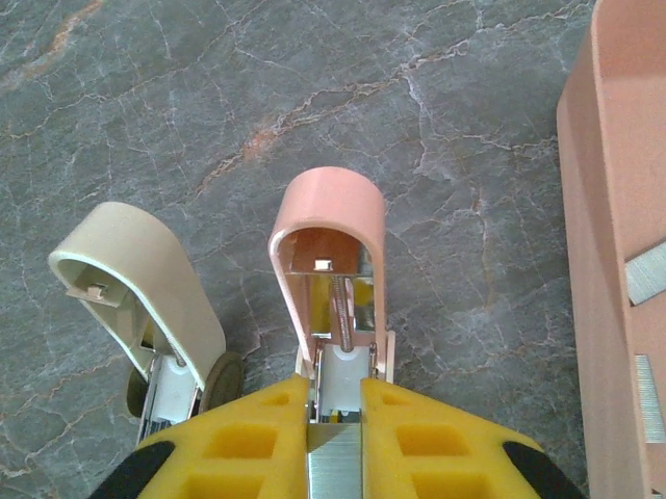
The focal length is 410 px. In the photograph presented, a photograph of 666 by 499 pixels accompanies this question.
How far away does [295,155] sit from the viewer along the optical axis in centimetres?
15.4

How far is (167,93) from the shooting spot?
0.553ft

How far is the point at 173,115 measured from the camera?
16.6cm

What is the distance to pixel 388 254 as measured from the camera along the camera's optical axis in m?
0.141

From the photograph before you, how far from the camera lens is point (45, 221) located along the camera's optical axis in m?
0.164

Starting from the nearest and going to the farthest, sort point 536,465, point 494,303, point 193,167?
point 536,465 → point 494,303 → point 193,167

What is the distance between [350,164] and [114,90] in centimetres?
10.9

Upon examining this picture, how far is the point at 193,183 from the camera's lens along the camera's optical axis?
0.158m

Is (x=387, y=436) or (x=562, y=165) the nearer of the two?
(x=387, y=436)

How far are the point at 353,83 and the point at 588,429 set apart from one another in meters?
0.138

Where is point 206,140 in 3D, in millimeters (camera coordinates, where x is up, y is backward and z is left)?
(42, -161, 52)

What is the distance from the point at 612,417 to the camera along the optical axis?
94mm

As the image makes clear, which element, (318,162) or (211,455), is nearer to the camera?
(211,455)

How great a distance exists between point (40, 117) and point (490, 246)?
194mm

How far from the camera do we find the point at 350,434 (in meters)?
0.095

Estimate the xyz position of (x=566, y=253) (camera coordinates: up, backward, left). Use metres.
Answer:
(-0.002, -0.132, -0.075)

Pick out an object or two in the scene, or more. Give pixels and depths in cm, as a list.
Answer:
- salmon-pink tray [604, 208]: 9.4 cm
- cream stapler [130, 265]: 8.1 cm

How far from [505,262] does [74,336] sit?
15.8 centimetres
